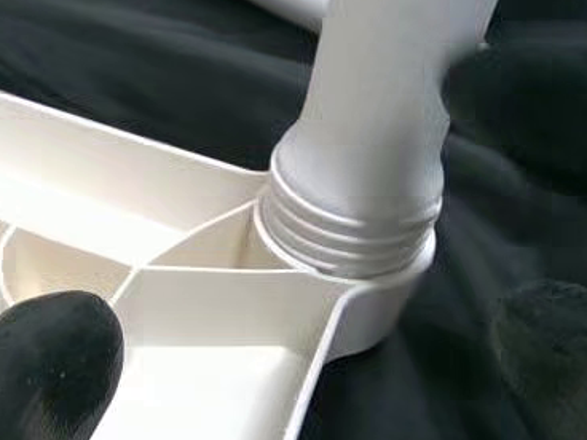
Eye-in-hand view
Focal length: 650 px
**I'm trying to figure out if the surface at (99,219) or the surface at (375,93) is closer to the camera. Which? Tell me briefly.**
The surface at (375,93), I think.

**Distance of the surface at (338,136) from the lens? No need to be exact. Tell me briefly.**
6 inches or so.

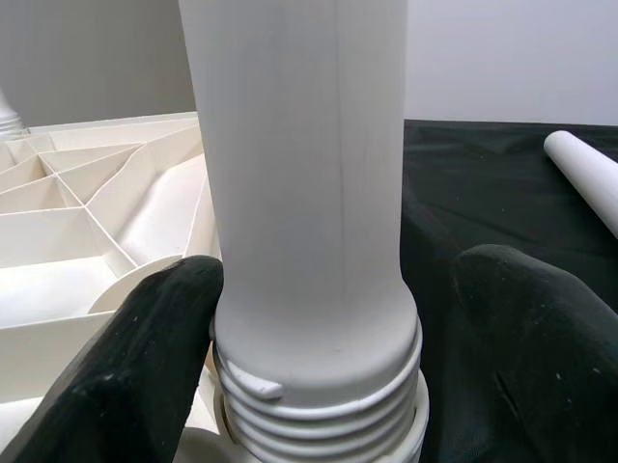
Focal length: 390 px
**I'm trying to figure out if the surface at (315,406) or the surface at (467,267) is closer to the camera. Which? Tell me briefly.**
The surface at (315,406), I think.

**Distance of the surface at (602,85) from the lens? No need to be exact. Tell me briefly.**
16 inches or so.

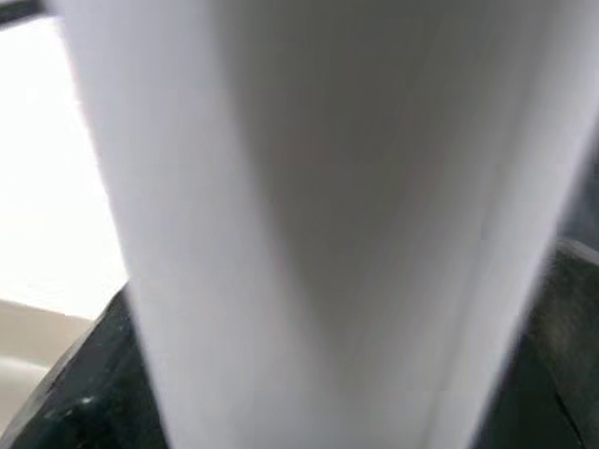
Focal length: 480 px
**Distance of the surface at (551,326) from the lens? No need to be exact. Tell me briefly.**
3 inches or so.

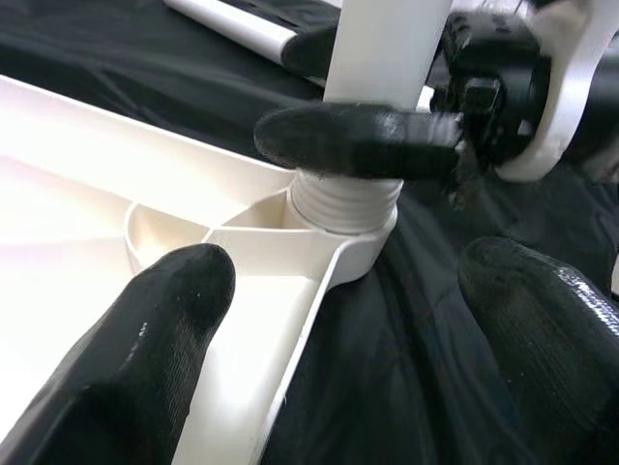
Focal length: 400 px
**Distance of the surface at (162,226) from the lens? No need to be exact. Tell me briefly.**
7 inches or so.

